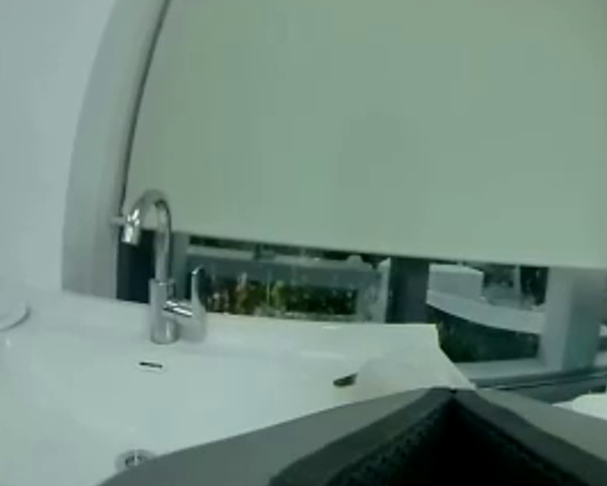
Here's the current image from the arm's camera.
the spot at pixel (316, 85) depth:
0.825 m
the spot at pixel (172, 55) to the spot at pixel (405, 30) straight line:
0.598 m
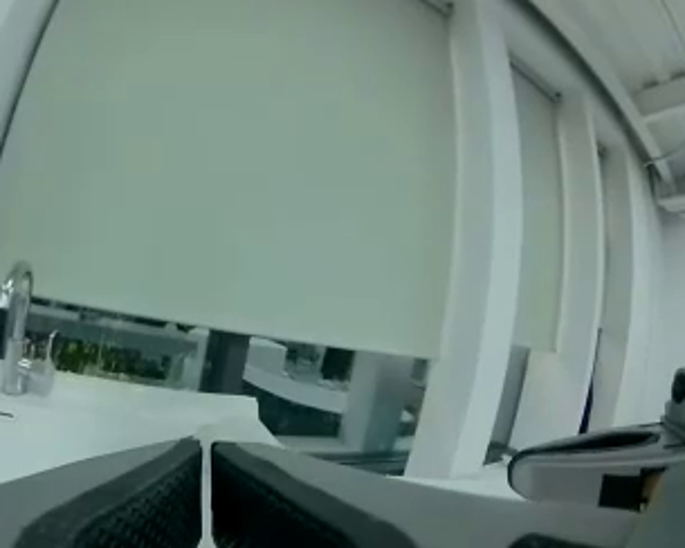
the spot at pixel (203, 263) depth:
0.832 m
the spot at pixel (201, 117) to the spot at pixel (358, 52) straight line:
0.675 m
